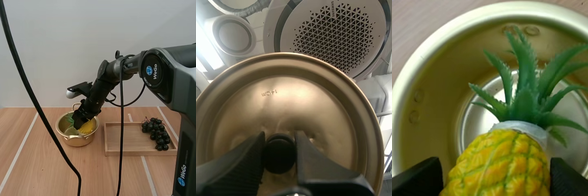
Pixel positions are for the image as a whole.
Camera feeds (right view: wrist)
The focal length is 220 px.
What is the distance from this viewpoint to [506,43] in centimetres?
16.6

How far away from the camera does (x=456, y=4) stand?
0.24 meters

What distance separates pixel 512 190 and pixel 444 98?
113 mm

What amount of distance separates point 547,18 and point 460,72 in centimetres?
8.0

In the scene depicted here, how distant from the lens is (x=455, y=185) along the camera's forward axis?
0.314 ft

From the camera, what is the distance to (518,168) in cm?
9.2

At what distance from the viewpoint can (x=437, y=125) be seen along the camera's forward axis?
0.18 metres

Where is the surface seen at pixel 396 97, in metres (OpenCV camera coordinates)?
(-0.060, 0.000, 0.151)

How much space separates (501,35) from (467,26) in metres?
0.02

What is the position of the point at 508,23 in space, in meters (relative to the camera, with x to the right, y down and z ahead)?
(0.012, -0.050, 0.147)

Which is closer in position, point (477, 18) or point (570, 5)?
point (477, 18)

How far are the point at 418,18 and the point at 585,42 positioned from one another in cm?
18.8

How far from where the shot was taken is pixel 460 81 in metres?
0.19

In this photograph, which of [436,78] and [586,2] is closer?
[436,78]

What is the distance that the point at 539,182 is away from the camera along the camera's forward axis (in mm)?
95

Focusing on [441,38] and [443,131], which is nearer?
[441,38]

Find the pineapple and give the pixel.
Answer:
(499, 189)

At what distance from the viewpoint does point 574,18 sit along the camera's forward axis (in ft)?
0.41

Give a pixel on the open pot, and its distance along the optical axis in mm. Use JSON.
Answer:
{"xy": [424, 78], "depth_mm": 158}
